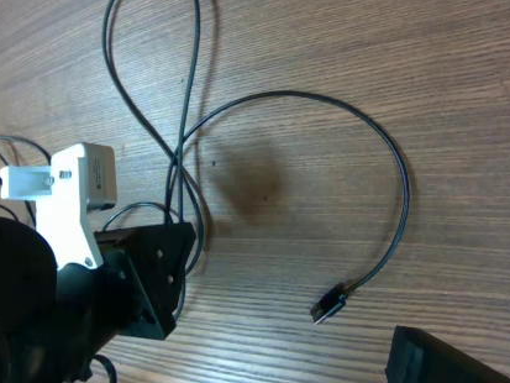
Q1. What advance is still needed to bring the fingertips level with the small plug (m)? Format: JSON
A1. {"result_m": 0.173}

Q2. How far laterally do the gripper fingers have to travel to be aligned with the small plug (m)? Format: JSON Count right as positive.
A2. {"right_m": 0.095}

